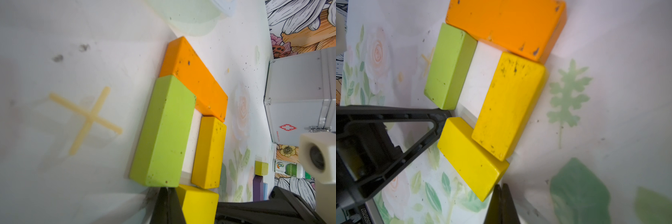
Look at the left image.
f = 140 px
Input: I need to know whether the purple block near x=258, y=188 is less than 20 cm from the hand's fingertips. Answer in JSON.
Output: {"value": false}
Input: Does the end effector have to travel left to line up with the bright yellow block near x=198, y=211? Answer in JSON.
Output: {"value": false}
